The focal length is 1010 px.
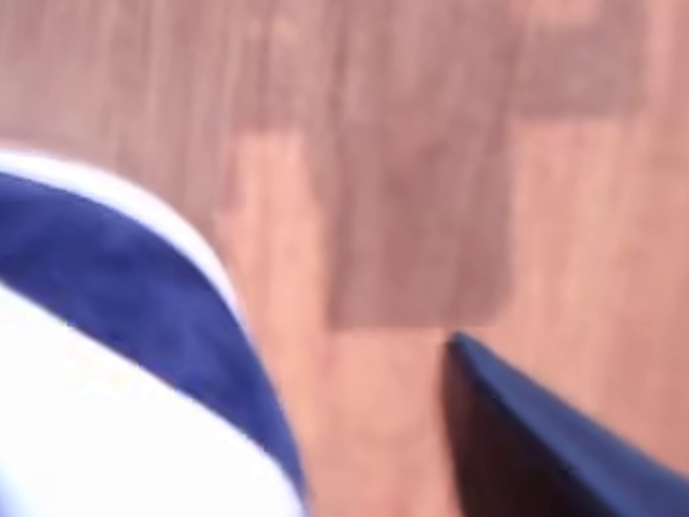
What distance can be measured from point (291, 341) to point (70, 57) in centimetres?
5.9

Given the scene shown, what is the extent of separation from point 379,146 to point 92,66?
0.048m

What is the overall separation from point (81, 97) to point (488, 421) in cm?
8.1

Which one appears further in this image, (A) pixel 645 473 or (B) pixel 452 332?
(B) pixel 452 332

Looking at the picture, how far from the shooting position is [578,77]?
0.168 m

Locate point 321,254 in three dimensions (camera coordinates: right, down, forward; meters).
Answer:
(-0.004, -0.001, 0.168)

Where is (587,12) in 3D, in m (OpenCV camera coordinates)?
(0.039, -0.040, 0.166)

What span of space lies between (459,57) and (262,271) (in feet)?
0.155

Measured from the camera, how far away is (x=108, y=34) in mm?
155

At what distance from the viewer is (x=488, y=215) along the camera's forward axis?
6.73 inches

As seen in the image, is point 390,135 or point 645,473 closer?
point 645,473

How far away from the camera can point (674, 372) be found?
18.2 centimetres

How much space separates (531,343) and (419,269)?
2.3 centimetres

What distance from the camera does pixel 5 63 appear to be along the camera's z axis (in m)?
0.153

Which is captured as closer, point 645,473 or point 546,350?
point 645,473

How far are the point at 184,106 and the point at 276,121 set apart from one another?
0.049ft

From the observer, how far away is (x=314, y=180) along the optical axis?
0.165 m

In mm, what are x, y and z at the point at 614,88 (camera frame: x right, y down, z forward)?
(43, -28, 170)

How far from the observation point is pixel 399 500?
17.9 cm

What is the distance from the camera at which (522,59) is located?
16.6 cm

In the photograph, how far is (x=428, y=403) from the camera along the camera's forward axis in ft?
0.578
